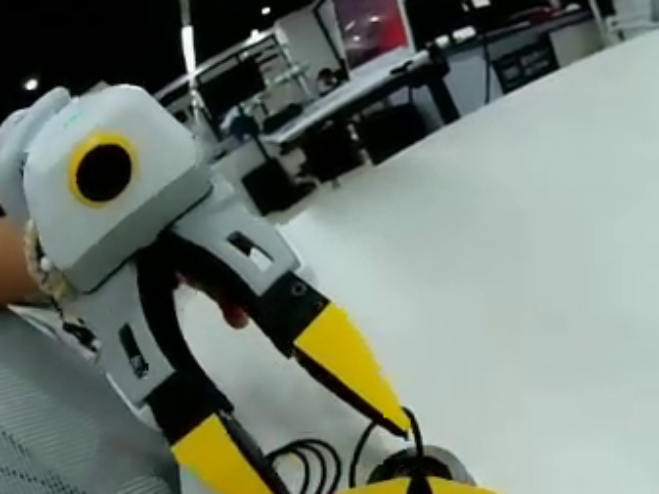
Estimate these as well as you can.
point (x=515, y=200) vs point (x=263, y=288), which is further away Answer: From the camera's viewpoint, the farther of point (x=515, y=200) and point (x=263, y=288) is point (x=515, y=200).
point (x=620, y=360) vs point (x=546, y=252), which is further away Answer: From the camera's viewpoint, the farther of point (x=620, y=360) and point (x=546, y=252) is point (x=546, y=252).
point (x=634, y=96) vs point (x=607, y=332), which is further away Answer: From the camera's viewpoint, the farther of point (x=634, y=96) and point (x=607, y=332) is point (x=634, y=96).
